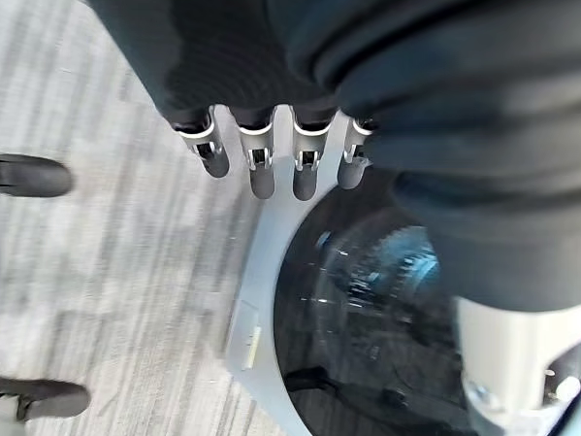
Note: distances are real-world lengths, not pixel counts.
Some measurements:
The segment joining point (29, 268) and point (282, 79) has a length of 687 mm.
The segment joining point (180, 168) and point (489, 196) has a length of 680 mm.
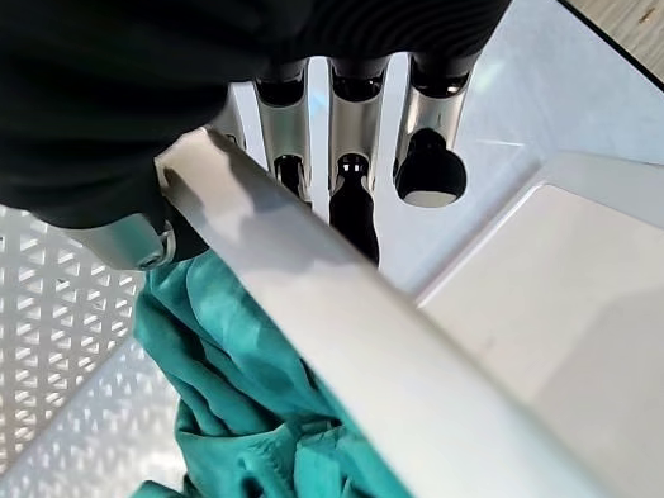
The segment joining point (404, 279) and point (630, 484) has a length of 256 mm.
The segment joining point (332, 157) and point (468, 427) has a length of 114 mm.
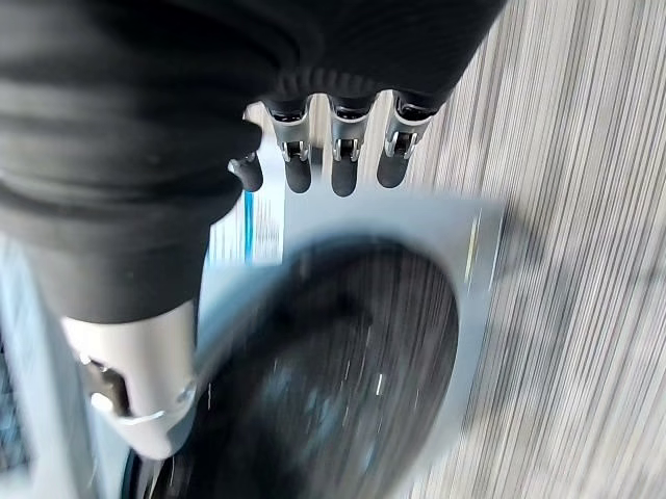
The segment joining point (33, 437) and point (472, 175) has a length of 743 mm.
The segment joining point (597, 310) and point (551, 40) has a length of 475 mm.
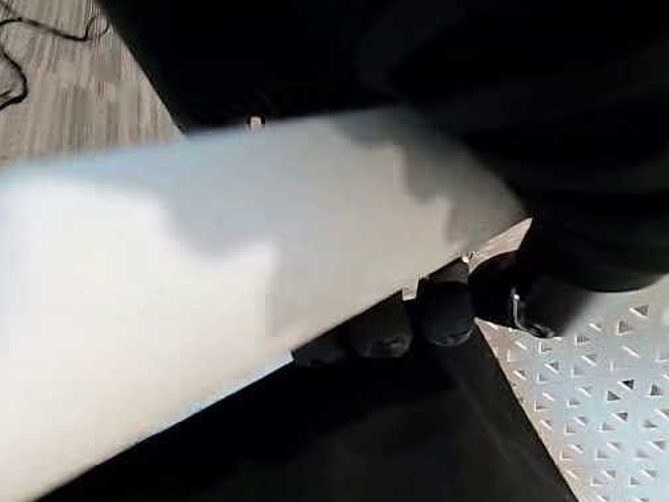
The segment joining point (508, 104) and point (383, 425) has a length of 92 mm.
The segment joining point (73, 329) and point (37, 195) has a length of 16 mm.
